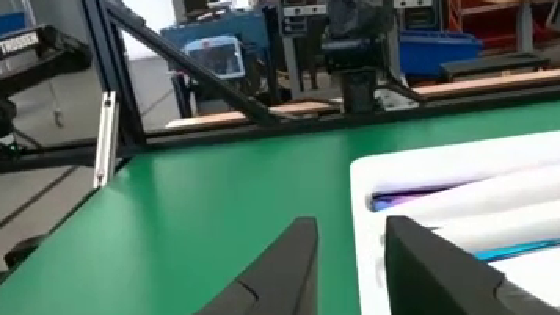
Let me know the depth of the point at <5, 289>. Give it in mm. 472 mm
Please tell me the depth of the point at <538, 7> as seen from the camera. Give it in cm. 337.7 cm
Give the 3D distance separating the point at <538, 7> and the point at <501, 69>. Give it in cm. 146.2 cm
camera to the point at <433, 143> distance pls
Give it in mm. 632 mm
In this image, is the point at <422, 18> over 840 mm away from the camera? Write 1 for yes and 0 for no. 0
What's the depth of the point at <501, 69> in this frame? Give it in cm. 229.4 cm
